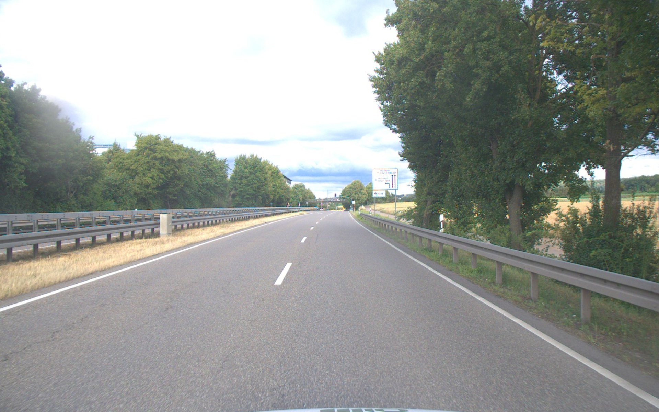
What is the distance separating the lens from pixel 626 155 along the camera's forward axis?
476 inches

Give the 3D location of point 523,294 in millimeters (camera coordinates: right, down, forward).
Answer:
(3490, 1609, 10258)

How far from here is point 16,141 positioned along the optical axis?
32.6m

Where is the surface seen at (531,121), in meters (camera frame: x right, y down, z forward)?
(6.25, -2.47, 17.65)

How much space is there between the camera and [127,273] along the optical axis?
467 inches

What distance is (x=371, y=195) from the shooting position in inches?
2134

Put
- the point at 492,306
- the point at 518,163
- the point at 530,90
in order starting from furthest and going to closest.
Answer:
the point at 530,90 → the point at 518,163 → the point at 492,306

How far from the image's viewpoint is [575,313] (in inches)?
315

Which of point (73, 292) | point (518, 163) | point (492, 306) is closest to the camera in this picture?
point (492, 306)

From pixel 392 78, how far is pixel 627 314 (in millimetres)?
12778

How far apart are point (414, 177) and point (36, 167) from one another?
82.3 feet

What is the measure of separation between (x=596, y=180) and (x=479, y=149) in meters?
7.87

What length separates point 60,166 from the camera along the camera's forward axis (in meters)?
37.1

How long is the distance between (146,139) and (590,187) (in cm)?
5825

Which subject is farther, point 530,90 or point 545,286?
point 530,90

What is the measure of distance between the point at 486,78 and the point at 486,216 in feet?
19.3

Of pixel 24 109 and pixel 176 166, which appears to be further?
pixel 176 166

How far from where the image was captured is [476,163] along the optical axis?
20.1m

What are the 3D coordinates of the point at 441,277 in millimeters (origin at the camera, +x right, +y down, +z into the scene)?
(2275, 1518, 11788)

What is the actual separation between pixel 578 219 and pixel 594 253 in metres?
1.14

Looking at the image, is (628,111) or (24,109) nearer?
(628,111)

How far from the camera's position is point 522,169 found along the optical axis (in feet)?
56.7

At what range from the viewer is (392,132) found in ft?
116
